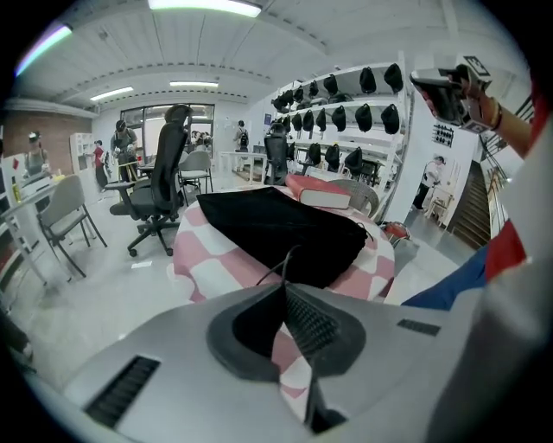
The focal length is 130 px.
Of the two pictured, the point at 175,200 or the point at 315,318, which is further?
the point at 175,200

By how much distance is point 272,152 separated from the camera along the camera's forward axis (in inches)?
61.80

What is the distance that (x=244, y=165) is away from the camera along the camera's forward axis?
4490 millimetres

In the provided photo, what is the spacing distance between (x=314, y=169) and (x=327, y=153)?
0.36 metres

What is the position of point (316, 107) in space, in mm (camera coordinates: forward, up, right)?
(1258, 1354, 450)

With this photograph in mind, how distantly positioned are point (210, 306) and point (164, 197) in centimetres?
110.8

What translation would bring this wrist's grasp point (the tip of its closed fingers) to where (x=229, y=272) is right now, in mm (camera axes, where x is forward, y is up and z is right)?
(31, -10, -67)

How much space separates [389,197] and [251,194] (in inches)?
65.39

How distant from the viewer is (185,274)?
0.457ft

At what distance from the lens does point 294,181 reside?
45.6cm

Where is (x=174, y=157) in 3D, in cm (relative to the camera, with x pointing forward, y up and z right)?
(82.4, 50.4, -84.3)

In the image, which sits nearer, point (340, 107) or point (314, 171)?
point (340, 107)

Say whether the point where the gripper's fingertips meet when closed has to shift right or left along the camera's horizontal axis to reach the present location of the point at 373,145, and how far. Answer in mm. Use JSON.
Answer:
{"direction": "right", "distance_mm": 823}

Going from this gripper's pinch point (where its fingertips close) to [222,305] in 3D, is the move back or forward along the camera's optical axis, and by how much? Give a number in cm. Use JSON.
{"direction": "back", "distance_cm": 4.2}

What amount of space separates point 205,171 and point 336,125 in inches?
74.47

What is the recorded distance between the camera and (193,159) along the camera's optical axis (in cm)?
147.3

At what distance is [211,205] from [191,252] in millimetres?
141

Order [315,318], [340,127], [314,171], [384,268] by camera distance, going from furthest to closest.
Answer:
1. [314,171]
2. [340,127]
3. [384,268]
4. [315,318]

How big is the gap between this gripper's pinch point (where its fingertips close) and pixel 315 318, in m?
0.04

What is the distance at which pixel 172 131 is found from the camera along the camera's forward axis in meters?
0.61

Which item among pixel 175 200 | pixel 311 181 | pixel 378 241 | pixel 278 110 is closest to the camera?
pixel 378 241

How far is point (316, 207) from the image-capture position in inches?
14.96

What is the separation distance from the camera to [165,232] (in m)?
1.11

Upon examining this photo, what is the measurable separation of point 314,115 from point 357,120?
2.424ft

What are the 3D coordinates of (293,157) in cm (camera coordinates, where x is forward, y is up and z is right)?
(179.7, 90.3, 20.3)

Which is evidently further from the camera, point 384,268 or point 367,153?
point 367,153

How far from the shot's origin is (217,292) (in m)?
0.12
